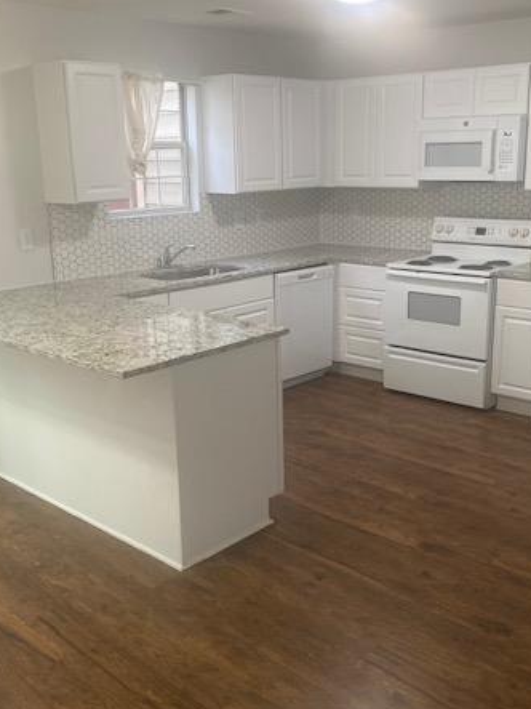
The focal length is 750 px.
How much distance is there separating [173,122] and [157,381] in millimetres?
2925

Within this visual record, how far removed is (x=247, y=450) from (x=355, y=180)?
303 cm

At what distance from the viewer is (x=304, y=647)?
259 cm

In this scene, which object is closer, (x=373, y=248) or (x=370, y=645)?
(x=370, y=645)

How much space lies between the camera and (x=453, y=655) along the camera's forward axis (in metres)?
2.52

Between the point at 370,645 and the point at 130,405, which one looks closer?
the point at 370,645

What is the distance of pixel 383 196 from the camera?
5.87 meters

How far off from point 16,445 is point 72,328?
37.4 inches

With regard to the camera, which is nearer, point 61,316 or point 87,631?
point 87,631

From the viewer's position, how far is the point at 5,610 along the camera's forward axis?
9.28ft

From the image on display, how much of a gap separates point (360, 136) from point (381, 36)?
728 mm

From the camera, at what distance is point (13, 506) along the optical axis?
12.0ft

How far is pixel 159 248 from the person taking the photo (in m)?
5.11

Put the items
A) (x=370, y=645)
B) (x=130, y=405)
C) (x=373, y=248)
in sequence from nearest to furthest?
1. (x=370, y=645)
2. (x=130, y=405)
3. (x=373, y=248)

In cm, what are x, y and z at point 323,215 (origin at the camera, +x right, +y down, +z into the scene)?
(49, -116, 631)

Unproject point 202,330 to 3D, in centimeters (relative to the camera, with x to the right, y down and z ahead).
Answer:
(-26, -10, 315)

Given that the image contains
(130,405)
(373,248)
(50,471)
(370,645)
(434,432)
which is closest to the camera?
(370,645)

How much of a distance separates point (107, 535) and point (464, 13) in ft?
12.2

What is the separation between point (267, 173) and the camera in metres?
5.39

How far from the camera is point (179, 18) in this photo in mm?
4666

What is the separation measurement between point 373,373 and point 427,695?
11.1 ft

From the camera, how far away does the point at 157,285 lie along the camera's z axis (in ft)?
14.5

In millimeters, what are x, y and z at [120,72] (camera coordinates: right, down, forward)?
(-825, -1605, 4315)
